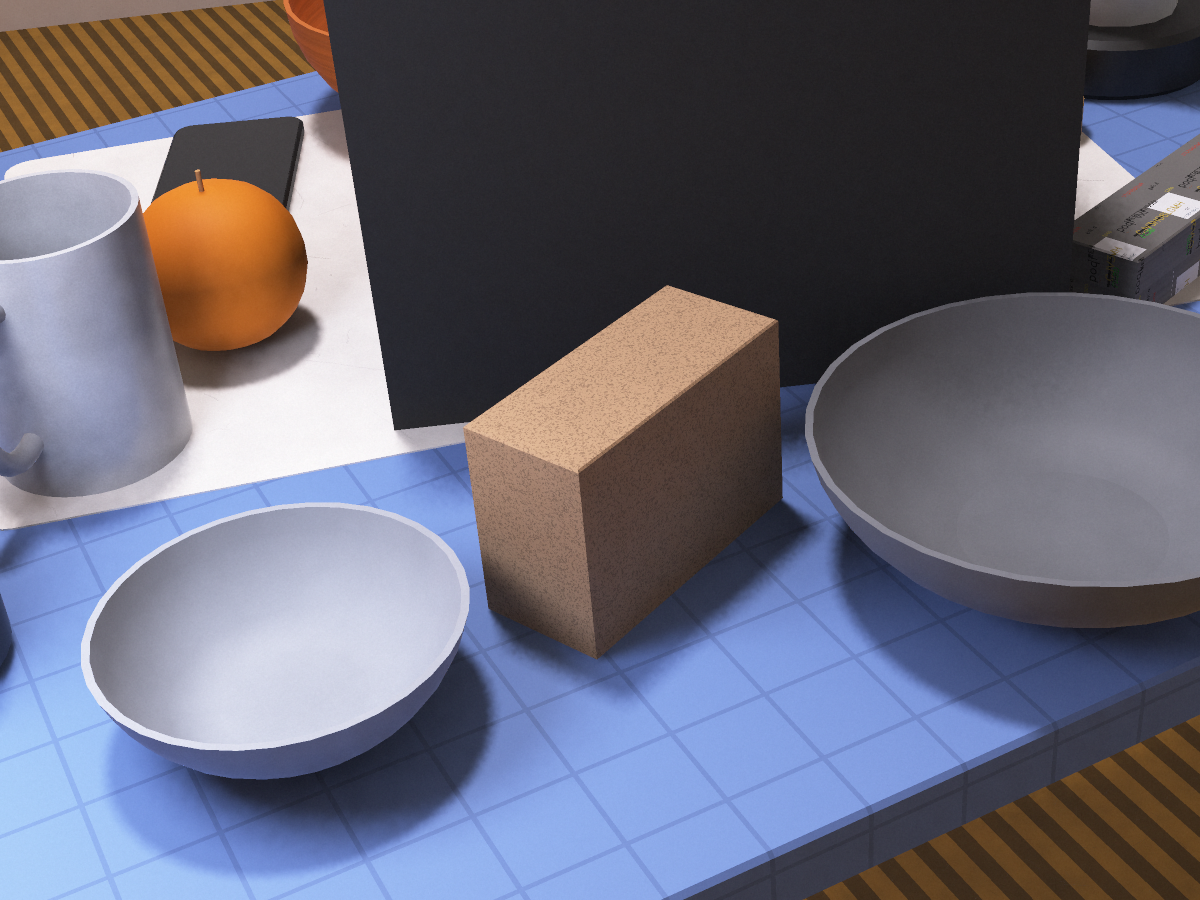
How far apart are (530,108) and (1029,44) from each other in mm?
202

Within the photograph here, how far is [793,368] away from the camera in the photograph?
2.684 feet

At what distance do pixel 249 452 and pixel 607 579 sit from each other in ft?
0.713

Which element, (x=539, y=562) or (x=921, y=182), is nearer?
(x=539, y=562)

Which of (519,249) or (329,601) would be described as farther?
(519,249)

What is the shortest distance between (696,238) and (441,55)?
133mm

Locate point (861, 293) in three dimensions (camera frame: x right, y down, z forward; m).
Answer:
(0.113, -0.068, 0.800)

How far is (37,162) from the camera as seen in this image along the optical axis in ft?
3.567

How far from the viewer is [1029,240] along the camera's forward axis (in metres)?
0.793

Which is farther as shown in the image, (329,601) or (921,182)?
(921,182)

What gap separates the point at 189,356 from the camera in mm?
885

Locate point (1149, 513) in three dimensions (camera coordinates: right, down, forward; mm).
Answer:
(214, 25, 721)

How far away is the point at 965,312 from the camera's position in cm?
76.6

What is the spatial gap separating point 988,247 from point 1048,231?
0.086ft

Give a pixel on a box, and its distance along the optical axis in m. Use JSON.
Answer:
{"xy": [627, 467], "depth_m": 0.655}

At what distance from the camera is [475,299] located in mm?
785

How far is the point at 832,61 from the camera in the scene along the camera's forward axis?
29.11 inches

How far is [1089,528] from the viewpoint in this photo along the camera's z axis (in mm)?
716
